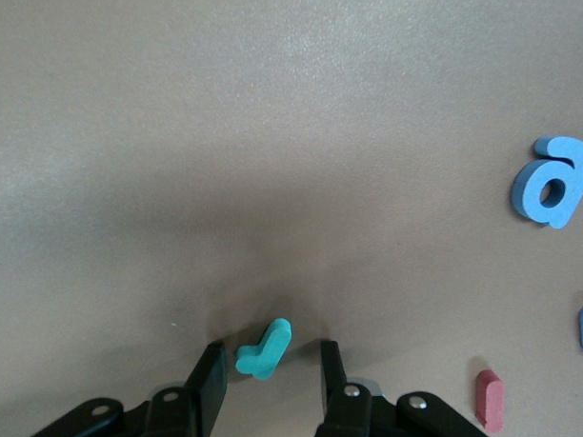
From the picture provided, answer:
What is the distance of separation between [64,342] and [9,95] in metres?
0.10

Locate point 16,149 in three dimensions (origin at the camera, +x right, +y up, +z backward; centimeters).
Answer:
(-9.7, 2.4, -13.1)

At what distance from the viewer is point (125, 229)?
140 mm

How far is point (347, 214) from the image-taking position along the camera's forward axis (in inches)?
5.69

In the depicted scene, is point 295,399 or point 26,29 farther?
point 295,399

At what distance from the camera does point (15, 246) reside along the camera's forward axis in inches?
5.48

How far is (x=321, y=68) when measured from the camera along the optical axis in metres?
0.13

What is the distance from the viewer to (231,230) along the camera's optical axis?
0.469ft

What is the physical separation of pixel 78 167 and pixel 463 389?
18.8cm

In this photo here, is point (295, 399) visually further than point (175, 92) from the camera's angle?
Yes

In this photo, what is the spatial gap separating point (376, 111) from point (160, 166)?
0.08 metres

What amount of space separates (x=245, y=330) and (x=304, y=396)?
0.04 metres

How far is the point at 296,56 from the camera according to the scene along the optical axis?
0.13m

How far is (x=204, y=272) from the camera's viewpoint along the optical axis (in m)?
0.15

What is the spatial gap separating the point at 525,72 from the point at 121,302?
179 mm

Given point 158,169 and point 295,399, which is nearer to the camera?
point 158,169

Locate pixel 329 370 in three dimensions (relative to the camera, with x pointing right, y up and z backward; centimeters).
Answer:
(1.4, -5.5, -13.2)

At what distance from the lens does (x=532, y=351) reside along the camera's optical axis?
0.17 metres

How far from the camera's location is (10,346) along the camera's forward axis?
0.15 meters

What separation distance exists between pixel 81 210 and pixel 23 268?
0.109 ft

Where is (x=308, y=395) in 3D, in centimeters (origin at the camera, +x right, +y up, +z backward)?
(0.7, -7.9, -16.3)
